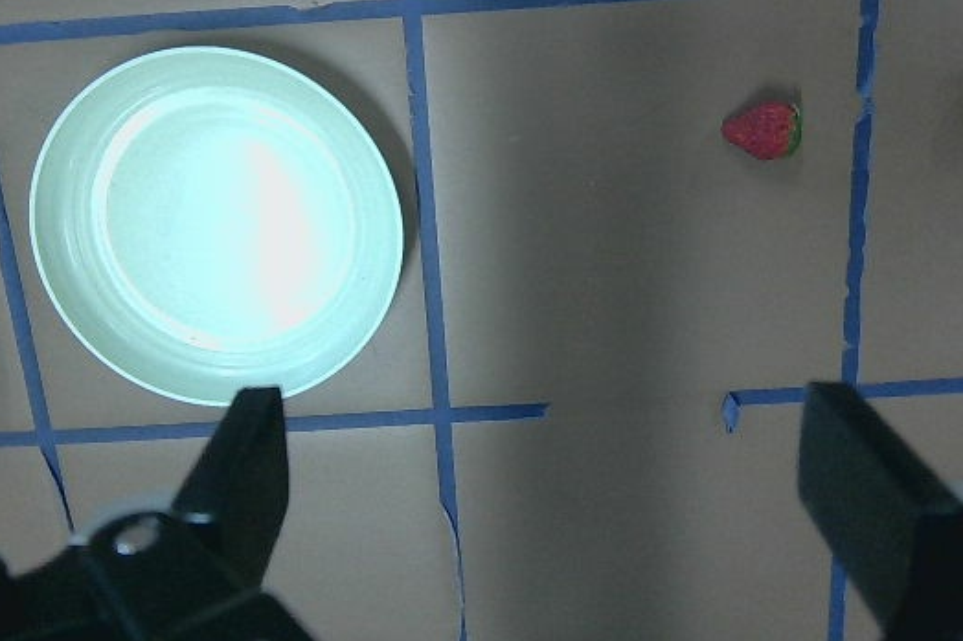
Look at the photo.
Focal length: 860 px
Does reaching the strawberry @ (765, 131) mean moving the hand left or right? Answer in a sentence.
I'm going with right.
Can you tell me the distance from the gripper's fingers to the pale mint plate @ (217, 226)? Answer in a sentence.
The pale mint plate @ (217, 226) is 34.9 cm away.
Which way, up or down in the wrist camera picture, should the jaws move so they point straight at the strawberry @ (765, 131)? Answer in a sentence.
Camera frame says up.
How far does the camera sit from the strawberry @ (765, 131)? Tell me briefly.
Roughly 43.6 cm.
